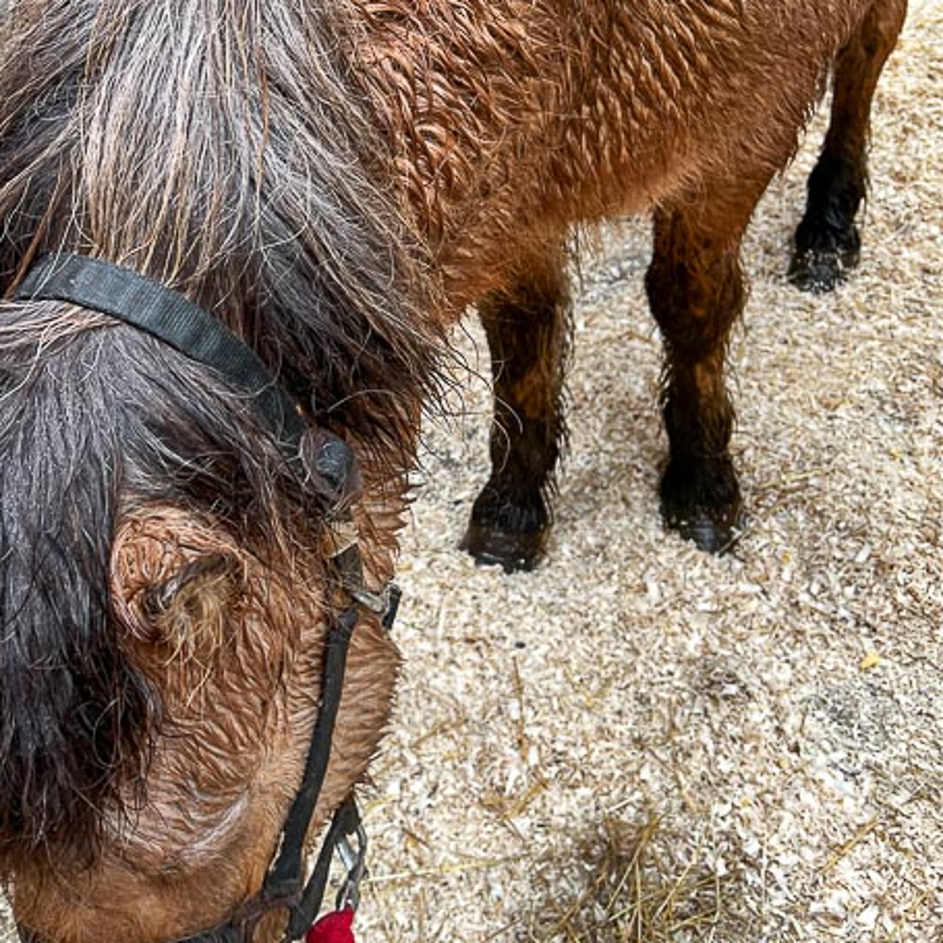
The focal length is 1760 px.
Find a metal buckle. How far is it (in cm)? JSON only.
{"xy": [353, 867], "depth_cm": 110.1}
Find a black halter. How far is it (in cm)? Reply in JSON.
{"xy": [345, 560], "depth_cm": 95.5}
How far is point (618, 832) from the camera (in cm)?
138.2
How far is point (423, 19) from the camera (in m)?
0.997
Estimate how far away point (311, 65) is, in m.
0.943
